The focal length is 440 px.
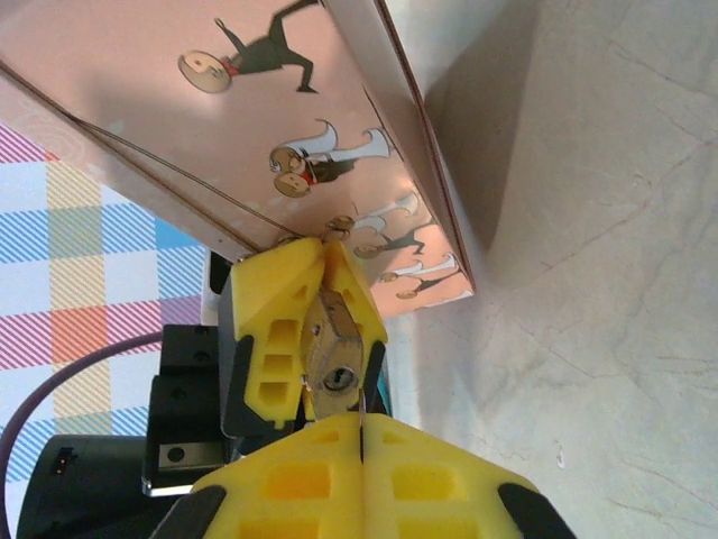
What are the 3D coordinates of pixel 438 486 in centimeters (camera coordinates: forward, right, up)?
(7.2, 1.4, -3.5)

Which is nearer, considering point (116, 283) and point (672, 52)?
point (672, 52)

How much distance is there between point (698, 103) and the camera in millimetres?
124

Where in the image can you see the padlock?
[334, 365]

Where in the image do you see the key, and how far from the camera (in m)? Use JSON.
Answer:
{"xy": [360, 426], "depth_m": 0.083}

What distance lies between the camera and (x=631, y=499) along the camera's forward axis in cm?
16.6

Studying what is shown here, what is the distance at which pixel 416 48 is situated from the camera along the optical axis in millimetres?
344

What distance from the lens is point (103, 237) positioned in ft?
2.484

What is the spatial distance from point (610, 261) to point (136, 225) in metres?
0.773

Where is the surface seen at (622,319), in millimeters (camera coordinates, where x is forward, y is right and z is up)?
(161, 99, -18)

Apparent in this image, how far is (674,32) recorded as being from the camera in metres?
0.129

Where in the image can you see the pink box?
(168, 135)

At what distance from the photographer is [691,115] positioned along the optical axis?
0.414ft

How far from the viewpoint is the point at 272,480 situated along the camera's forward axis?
0.228ft

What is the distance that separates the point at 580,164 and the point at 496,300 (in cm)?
10.3

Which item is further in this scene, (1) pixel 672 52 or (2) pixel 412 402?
(2) pixel 412 402

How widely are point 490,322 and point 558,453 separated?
0.269 ft

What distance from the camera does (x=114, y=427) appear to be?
71.5 cm

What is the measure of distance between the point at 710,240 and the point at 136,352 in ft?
2.548

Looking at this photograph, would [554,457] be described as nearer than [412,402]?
Yes
